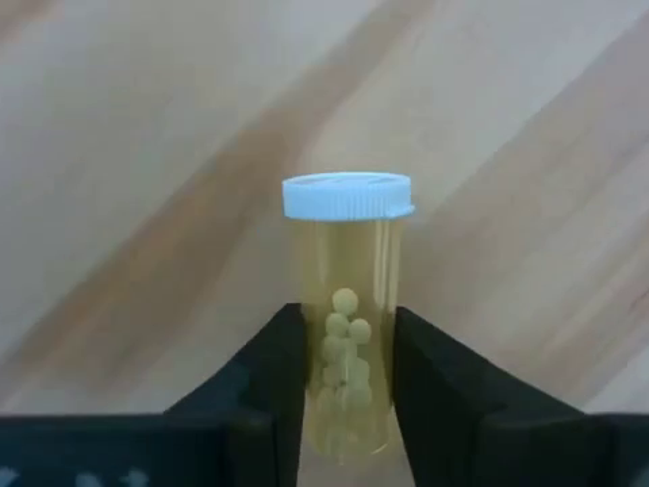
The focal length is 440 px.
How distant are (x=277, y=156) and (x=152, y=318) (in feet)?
0.15

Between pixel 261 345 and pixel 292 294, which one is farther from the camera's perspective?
pixel 292 294

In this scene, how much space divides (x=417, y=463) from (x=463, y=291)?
4.8 cm

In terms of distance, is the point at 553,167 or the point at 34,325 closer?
the point at 34,325

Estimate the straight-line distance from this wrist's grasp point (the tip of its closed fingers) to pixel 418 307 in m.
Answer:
0.02

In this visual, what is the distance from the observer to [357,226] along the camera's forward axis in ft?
0.29

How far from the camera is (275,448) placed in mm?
61

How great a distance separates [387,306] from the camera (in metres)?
0.10

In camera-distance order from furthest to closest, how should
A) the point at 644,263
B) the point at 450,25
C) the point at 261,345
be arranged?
the point at 644,263
the point at 450,25
the point at 261,345

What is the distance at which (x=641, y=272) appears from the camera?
0.415ft

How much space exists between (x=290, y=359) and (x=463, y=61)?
7.9 centimetres

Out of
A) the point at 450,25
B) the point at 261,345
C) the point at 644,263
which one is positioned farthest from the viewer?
the point at 644,263

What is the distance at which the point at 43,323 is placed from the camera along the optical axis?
0.09 metres

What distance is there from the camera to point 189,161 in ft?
0.31

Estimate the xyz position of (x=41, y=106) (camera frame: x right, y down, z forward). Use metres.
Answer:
(-0.058, -0.028, 0.086)

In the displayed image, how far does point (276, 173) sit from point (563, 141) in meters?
0.07

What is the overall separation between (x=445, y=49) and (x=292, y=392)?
3.26 inches

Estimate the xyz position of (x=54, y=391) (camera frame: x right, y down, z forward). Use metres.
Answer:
(-0.062, 0.034, 0.098)

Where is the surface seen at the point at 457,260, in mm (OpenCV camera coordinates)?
(34, 4, 113)

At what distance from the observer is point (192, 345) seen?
0.10m

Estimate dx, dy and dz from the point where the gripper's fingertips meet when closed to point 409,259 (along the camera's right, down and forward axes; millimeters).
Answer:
(15, -16, 1)

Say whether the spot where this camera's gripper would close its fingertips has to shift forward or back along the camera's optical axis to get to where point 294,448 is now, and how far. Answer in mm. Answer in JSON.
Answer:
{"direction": "back", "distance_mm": 30}

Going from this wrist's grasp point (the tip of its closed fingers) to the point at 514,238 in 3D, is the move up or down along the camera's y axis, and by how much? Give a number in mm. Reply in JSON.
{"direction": "up", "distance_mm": 21}

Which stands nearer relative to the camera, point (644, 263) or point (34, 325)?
point (34, 325)

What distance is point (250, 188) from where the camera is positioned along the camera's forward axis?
0.10 metres

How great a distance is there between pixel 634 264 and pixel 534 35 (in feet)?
0.23

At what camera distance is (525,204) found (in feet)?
0.38
